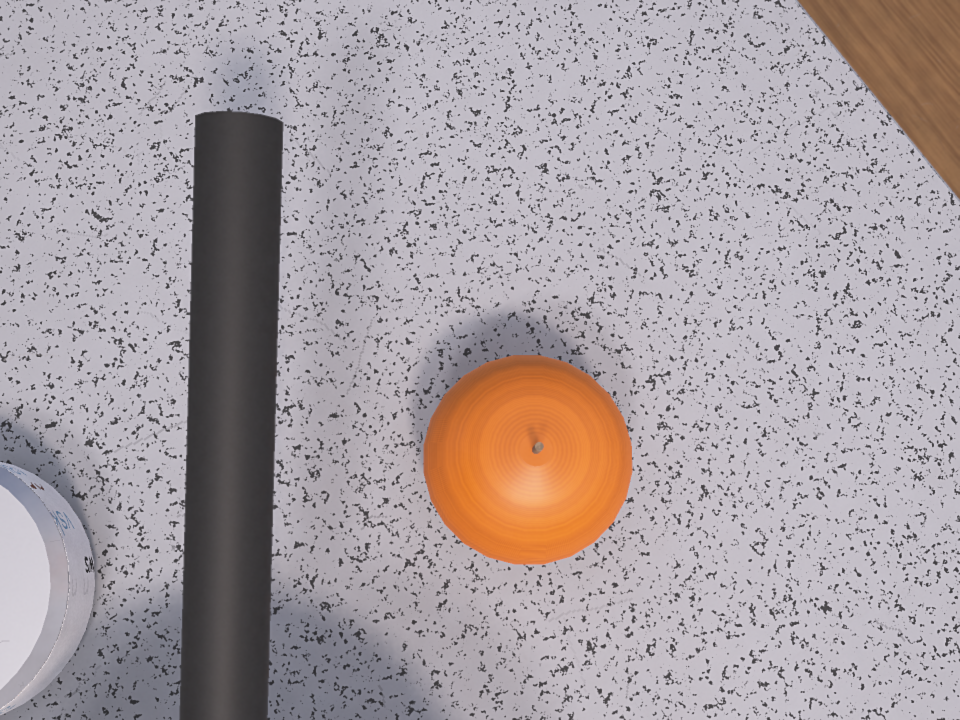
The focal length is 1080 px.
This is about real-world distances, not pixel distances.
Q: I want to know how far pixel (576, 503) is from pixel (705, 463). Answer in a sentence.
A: Measured in 3D, the distance from pixel (576, 503) to pixel (705, 463) is 7.9 centimeters.
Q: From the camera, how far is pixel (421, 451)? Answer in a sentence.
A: Pixel (421, 451) sits 37.3 centimeters from the camera.
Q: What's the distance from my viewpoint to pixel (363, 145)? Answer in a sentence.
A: The image puts pixel (363, 145) at a depth of 39.2 centimeters.
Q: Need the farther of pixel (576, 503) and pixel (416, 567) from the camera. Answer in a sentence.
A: Measured from the camera, the farther of pixel (576, 503) and pixel (416, 567) is pixel (416, 567).
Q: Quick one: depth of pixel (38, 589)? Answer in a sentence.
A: The camera is separated from pixel (38, 589) by 32.6 centimeters.
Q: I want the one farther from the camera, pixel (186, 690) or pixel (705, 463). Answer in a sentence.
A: Of pixel (186, 690) and pixel (705, 463), the more remote from the camera is pixel (705, 463).
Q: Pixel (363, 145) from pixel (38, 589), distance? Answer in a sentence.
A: Between pixel (363, 145) and pixel (38, 589), the distance is 18.5 centimeters.
